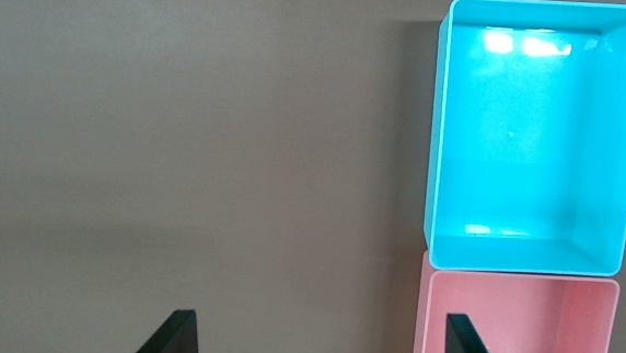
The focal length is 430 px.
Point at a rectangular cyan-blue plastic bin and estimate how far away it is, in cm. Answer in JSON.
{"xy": [543, 81], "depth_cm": 57.8}
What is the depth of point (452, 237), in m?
0.61
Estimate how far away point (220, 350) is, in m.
0.65
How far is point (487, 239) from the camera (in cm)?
60.6
